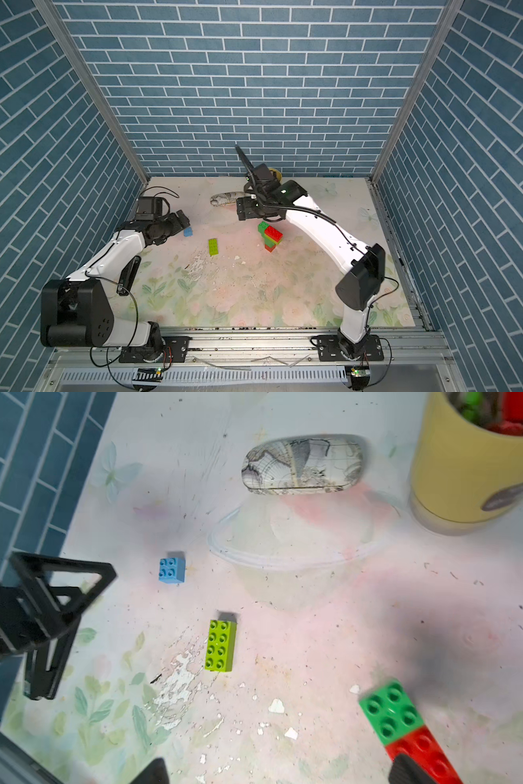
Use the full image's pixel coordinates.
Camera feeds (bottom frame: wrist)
* **end effector approach distance the loose lime oblong brick located at (219, 646):** 10 in
* **gripper lateral delta to the loose lime oblong brick located at (219, 646):** 3 in left
